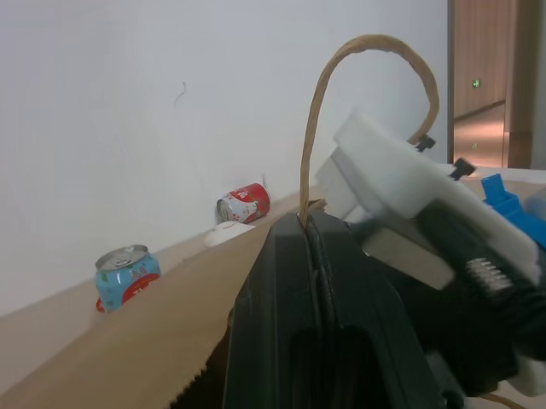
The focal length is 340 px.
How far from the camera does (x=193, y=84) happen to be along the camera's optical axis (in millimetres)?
608

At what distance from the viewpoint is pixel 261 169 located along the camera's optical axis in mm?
709

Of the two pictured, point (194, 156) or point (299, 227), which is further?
point (194, 156)

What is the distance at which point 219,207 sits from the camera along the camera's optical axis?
0.650 metres

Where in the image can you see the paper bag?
[128,340]

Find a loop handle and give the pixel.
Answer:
(359, 86)

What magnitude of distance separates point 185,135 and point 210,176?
0.090 m

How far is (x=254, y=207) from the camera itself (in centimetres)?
63.5

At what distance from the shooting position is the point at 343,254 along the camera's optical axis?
0.227 ft

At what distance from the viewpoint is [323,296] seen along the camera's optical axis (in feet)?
0.206

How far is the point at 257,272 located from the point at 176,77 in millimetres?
594

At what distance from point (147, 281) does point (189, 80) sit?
0.394 m

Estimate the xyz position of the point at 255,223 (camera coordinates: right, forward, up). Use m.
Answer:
(-0.035, 0.652, -0.034)

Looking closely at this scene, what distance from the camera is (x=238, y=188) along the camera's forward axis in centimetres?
67.9

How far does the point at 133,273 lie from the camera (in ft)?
1.124

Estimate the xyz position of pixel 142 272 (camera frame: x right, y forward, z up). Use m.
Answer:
(-0.136, 0.350, -0.069)

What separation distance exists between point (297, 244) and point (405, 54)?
50mm
